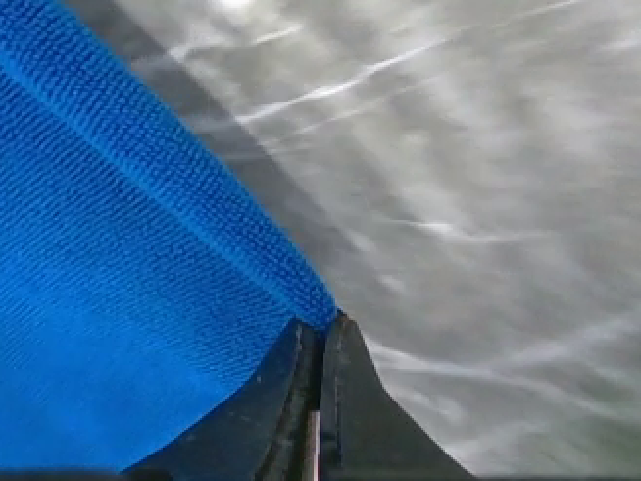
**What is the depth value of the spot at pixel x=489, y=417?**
189 mm.

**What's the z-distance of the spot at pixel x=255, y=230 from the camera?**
141 mm.

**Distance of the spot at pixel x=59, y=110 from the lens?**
136 mm.

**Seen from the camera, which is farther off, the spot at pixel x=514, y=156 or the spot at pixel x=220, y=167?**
The spot at pixel x=514, y=156.

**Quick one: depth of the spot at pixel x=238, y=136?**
161 mm.

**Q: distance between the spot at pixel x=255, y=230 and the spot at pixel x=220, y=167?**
13 mm.

